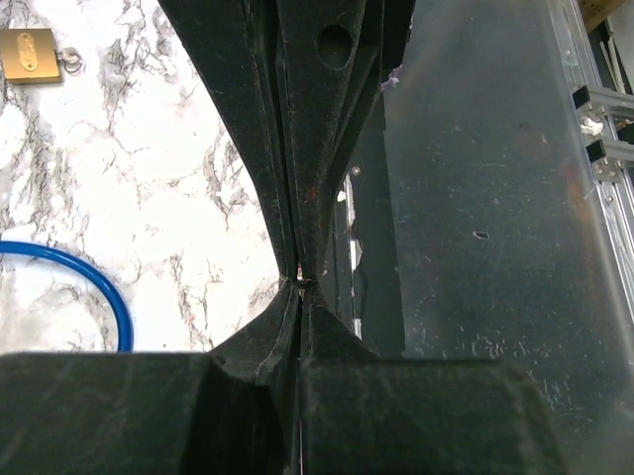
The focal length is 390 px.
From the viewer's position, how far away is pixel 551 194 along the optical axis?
1.981ft

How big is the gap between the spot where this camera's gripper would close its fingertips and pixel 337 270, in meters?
0.31

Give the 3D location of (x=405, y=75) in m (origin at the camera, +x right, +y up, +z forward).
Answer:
(0.131, 0.254, 0.589)

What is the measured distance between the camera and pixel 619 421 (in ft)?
1.68

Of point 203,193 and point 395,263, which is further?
point 395,263

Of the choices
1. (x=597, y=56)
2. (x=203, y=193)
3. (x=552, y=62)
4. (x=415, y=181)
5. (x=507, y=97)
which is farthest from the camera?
(x=597, y=56)

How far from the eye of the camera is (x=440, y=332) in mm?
475

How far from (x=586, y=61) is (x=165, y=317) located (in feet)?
2.82

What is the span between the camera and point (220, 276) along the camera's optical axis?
0.42 m

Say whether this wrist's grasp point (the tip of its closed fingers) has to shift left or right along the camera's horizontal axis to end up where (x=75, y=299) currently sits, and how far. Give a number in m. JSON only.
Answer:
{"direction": "left", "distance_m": 0.232}

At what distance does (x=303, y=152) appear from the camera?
0.336ft

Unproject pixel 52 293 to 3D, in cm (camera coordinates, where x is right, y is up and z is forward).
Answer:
(-25.8, -5.0, 37.2)

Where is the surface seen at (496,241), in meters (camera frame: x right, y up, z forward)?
(0.249, 0.000, 0.544)

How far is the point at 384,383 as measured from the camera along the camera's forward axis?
3.2cm

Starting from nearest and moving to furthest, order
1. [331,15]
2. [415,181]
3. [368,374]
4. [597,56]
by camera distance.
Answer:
[368,374]
[331,15]
[415,181]
[597,56]

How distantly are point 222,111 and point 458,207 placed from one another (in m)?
0.49

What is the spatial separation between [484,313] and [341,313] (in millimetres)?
198

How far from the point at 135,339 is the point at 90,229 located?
4.91 inches

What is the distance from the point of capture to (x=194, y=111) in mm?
473

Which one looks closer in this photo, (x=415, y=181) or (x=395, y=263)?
(x=395, y=263)

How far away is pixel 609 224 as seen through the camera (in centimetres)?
62.2

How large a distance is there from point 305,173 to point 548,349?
53.7 centimetres

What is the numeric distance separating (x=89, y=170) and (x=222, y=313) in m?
0.21

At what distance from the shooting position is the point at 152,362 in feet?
0.11

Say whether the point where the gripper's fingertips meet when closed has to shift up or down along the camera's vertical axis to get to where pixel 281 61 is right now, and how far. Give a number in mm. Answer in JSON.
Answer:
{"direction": "up", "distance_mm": 61}

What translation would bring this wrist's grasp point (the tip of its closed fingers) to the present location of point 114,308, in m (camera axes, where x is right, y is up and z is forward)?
(-0.193, -0.045, 0.224)

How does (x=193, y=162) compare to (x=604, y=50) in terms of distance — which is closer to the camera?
(x=193, y=162)
